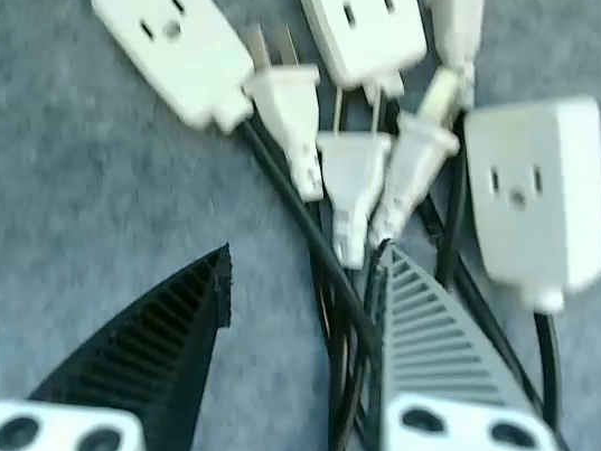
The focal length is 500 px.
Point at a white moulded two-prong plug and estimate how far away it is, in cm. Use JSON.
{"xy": [426, 143], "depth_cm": 14.6}
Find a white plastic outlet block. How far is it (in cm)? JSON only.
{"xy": [536, 160], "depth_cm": 13.5}
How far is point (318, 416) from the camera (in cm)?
15.5
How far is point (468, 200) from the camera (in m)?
0.15
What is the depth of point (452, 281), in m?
0.15
